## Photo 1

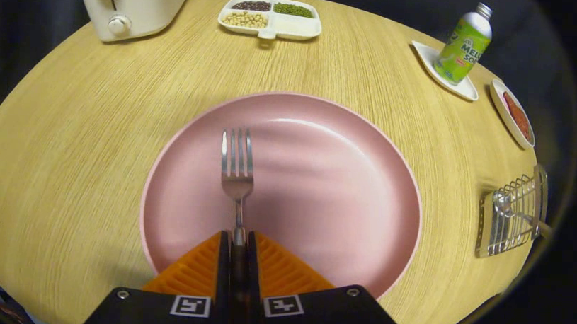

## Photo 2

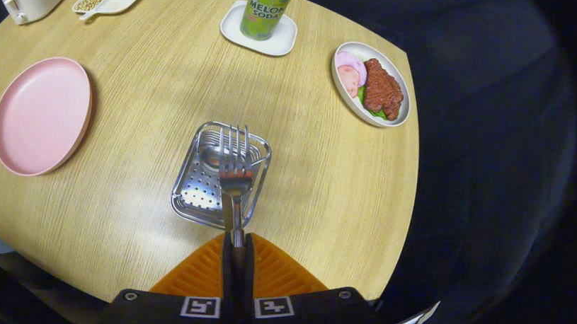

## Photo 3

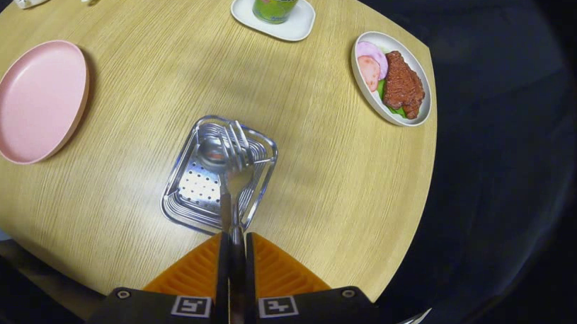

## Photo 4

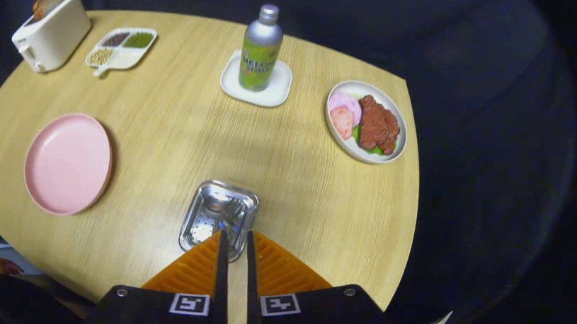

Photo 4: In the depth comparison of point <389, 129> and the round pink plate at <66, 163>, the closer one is the round pink plate at <66, 163>.
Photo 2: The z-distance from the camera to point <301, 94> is 357 mm.
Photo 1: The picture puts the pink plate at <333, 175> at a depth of 194 mm.
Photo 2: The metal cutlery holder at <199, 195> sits 256 mm from the camera.
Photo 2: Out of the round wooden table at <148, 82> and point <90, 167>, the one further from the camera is the round wooden table at <148, 82>.
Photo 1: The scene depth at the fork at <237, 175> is 170 mm.
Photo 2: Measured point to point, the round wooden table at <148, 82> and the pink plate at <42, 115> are 189 mm apart.
